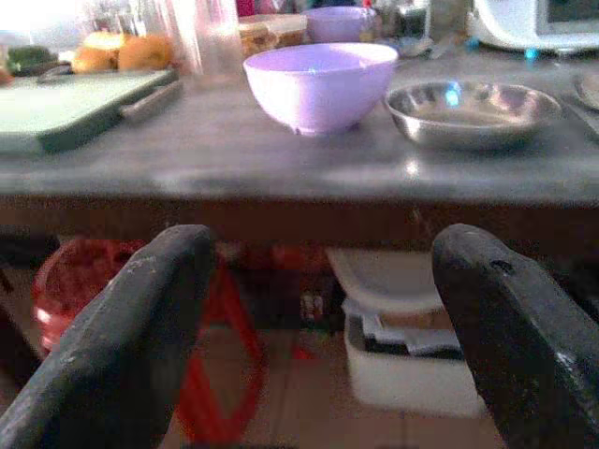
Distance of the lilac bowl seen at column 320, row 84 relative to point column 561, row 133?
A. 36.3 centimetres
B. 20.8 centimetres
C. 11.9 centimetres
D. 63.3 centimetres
B
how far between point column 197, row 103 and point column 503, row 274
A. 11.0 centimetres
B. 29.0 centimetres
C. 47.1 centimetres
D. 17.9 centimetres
C
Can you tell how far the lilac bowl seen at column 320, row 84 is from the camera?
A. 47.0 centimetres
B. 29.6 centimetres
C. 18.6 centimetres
B
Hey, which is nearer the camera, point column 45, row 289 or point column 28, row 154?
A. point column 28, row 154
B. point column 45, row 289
A
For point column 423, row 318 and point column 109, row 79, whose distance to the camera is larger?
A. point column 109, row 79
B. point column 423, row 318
B
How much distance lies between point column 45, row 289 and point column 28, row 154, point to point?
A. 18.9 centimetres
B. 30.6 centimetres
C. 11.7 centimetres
B
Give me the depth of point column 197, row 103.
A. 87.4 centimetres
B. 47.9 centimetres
B
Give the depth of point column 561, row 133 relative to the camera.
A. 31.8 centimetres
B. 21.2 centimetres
A
